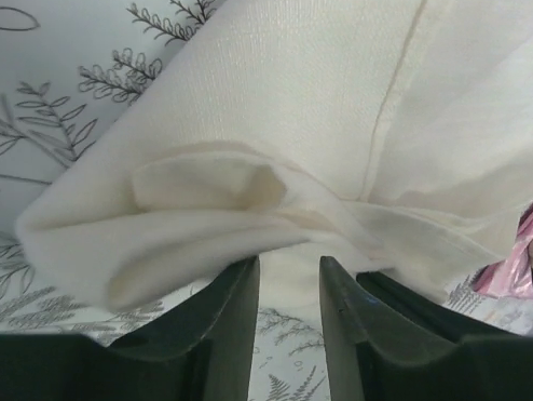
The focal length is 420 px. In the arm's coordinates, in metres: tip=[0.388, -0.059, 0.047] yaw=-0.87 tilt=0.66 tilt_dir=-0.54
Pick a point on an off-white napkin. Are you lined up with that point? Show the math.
Off-white napkin: pixel (363, 111)
Going straight down, the gripper lands at: (281, 257)
Gap right in the picture: about 0.043 m
Gap up in the picture: about 0.041 m
Picture right, in the arm's axes = (cos(yaw), sin(yaw)) = (cos(-0.87), sin(-0.87)) = (0.645, -0.764)
Picture up, in the arm's axes = (-sin(yaw), cos(yaw)) = (0.764, 0.645)
Move = gap right * picture right + gap up * picture up = 0.043 * (0.645, -0.764) + 0.041 * (0.764, 0.645) = (0.059, -0.006) m
New position = tip + move = (0.388, -0.059) + (0.059, -0.006) = (0.447, -0.065) m
Length of the move = sqrt(0.059^2 + (-0.006)^2) = 0.059 m
Lined up (within 0.02 m)? 0.059 >= 0.02, so no
